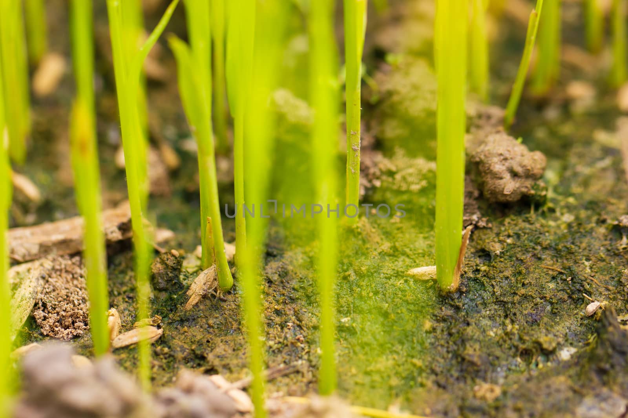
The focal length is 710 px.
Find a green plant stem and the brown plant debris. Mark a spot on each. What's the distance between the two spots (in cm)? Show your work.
Green plant stem: at (93, 222), depth ≈ 9.1 cm
Brown plant debris: at (72, 235), depth ≈ 13.3 cm
Gap across the image ≈ 1.7 cm
Depth gap = 13.3 - 9.1 = 4.2 cm
Total distance = sqrt(gap across the image^2 + depth gap^2) = sqrt(1.7^2 + 4.2^2) = 4.5 cm
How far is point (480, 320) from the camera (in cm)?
11.3
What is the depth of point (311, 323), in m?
0.116
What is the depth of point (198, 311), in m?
0.118
